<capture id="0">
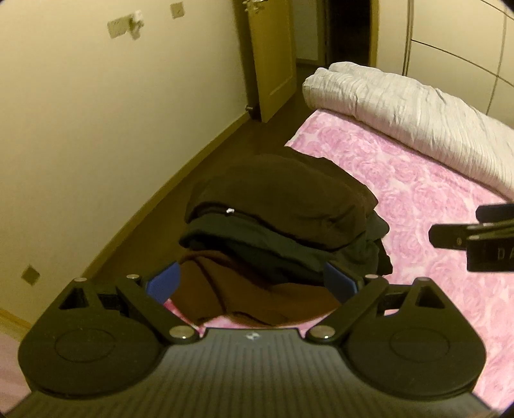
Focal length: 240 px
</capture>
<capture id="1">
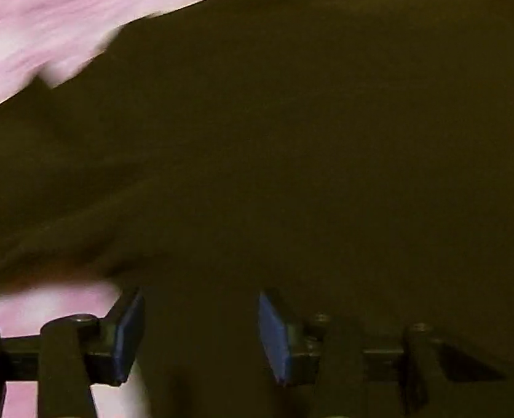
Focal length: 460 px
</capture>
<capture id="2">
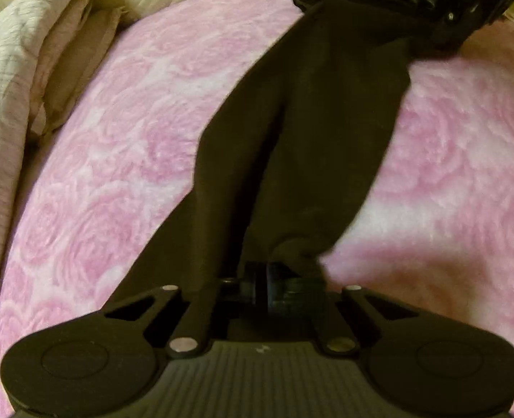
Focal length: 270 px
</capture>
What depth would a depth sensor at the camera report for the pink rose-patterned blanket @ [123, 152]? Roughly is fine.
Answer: 27 cm
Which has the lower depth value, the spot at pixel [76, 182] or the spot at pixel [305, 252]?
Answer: the spot at pixel [305, 252]
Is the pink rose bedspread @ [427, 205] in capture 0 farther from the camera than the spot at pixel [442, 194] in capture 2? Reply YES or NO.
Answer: YES
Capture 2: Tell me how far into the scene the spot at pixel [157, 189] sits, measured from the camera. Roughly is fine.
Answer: 23 cm
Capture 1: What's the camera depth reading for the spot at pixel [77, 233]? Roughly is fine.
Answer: 27 cm
